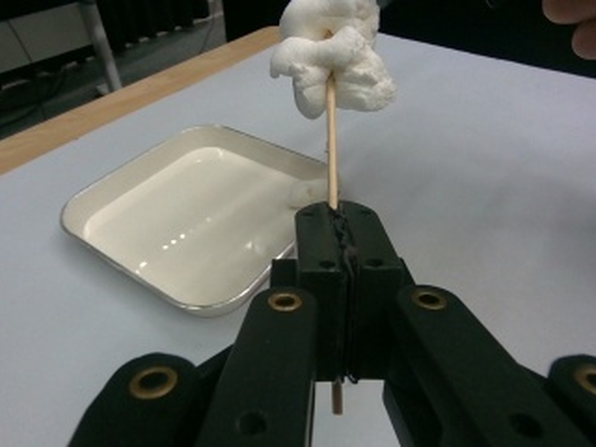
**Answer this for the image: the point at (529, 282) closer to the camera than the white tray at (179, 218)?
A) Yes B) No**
A

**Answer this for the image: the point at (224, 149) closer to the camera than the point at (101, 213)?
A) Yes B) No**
B

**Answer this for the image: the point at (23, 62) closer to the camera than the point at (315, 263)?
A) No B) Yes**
A

